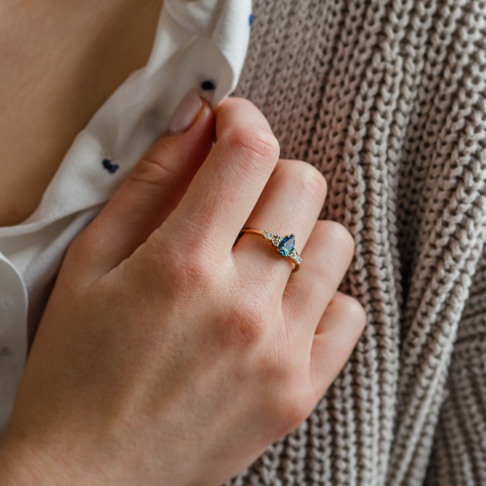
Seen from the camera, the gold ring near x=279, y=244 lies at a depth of 20.6 cm.
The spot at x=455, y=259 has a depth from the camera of 22.1 cm.
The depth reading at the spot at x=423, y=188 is 23.4 cm.
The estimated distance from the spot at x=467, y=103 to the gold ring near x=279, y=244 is 7.2 cm.
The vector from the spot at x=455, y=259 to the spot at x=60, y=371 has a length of 12.5 cm.
